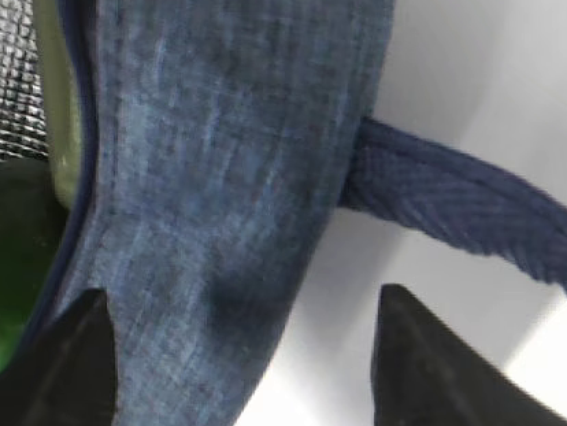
point column 495, row 180 depth	11cm
estimated depth of point column 351, row 306	20cm
depth at point column 489, row 293	17cm
